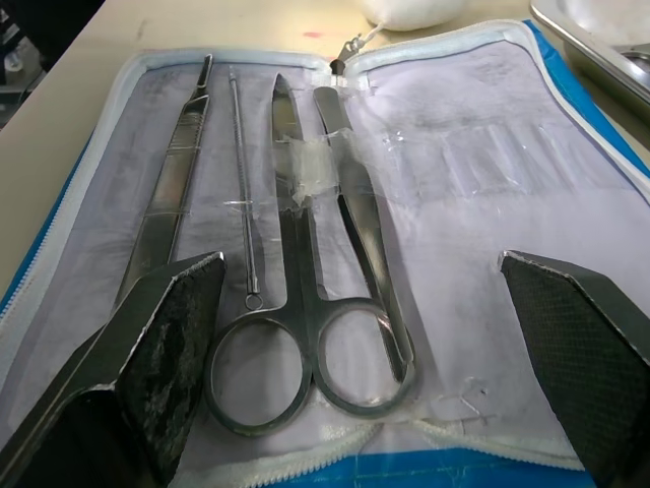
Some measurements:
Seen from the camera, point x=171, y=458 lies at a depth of 68 mm.
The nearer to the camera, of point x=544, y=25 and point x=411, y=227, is point x=411, y=227.
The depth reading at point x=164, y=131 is 137 mm.
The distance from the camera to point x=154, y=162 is 128 mm.
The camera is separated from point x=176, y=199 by 115 mm.
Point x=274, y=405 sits 83 mm from the camera.
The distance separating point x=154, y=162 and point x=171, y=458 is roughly 91 mm.
